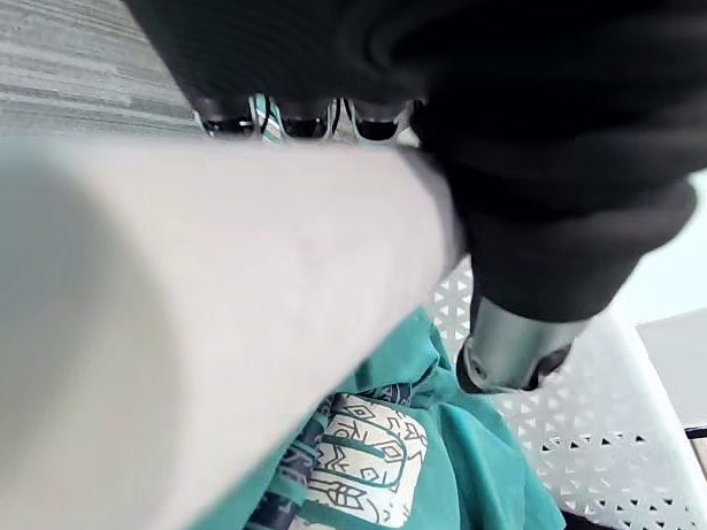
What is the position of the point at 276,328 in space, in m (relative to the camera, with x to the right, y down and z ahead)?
(-0.009, 0.008, 0.042)

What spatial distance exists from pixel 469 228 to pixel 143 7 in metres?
0.06

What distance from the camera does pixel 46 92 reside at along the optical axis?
1.878ft

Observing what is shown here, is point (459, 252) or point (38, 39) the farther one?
point (38, 39)

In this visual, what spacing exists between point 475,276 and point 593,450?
7.03 inches

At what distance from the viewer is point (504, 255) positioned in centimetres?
5.7

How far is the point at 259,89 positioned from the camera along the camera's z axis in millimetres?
59

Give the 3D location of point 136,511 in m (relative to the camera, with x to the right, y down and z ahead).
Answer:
(-0.021, 0.023, 0.033)

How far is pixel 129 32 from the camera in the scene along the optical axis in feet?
2.38

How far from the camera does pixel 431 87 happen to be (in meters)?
0.05

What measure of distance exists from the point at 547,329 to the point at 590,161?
0.120ft

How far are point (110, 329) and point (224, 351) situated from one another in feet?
0.03

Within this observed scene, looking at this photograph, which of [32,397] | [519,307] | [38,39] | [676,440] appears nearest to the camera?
[32,397]

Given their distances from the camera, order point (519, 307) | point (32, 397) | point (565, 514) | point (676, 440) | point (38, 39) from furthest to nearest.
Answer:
point (38, 39) → point (565, 514) → point (676, 440) → point (519, 307) → point (32, 397)

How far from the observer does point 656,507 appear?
6.48 inches

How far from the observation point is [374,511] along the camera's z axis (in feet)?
0.37

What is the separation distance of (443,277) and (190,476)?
0.05 metres

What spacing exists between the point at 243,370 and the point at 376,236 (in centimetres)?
2.6

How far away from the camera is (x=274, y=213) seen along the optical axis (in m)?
0.04

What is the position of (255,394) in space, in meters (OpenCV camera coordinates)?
(-0.011, 0.015, 0.040)

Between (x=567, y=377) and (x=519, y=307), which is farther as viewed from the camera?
(x=567, y=377)

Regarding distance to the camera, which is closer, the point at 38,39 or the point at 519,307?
the point at 519,307

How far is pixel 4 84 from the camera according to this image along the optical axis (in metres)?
0.53
